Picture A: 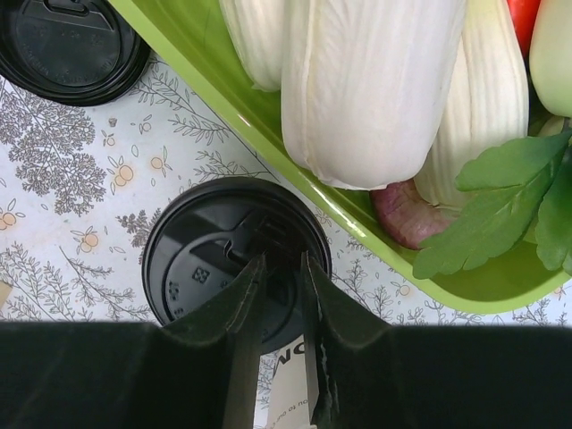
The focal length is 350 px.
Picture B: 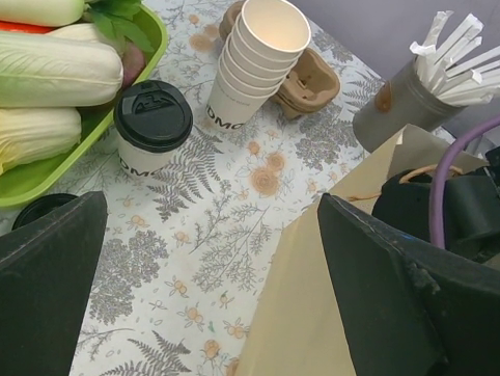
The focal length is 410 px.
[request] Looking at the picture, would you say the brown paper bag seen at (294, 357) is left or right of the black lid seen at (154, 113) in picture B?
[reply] right
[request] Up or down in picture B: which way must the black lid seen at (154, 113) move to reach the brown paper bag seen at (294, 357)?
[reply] down
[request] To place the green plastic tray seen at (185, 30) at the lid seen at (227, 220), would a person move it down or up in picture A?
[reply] down
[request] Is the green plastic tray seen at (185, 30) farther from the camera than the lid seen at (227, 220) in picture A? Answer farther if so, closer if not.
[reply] farther
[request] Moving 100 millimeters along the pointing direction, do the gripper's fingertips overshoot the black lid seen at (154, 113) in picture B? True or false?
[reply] False
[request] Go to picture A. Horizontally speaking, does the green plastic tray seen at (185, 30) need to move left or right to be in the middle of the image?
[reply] right
